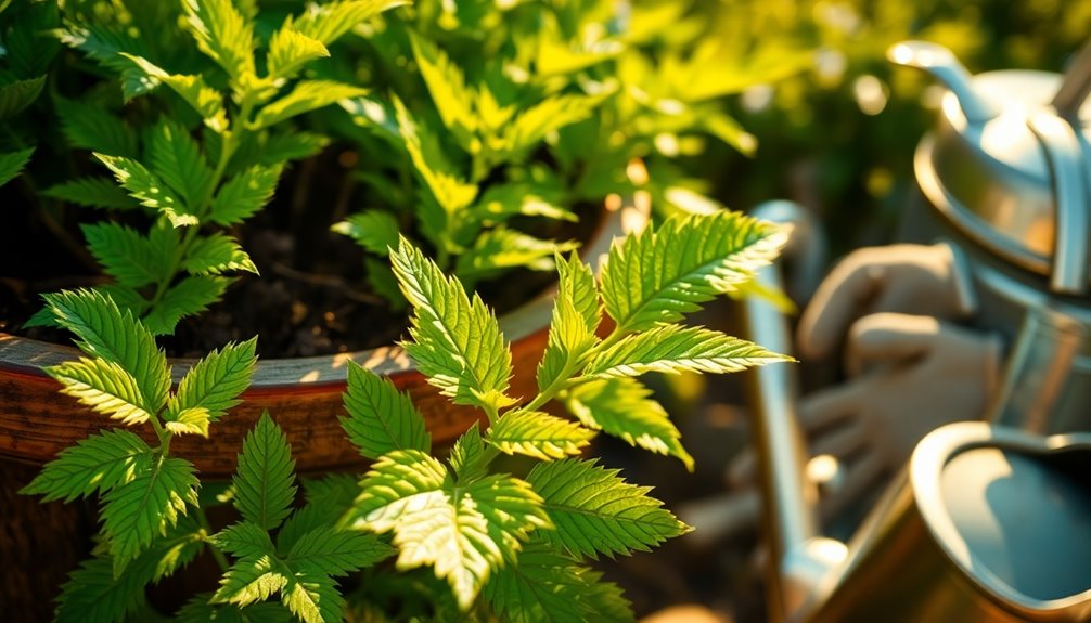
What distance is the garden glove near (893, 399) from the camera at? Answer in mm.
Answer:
1017 millimeters
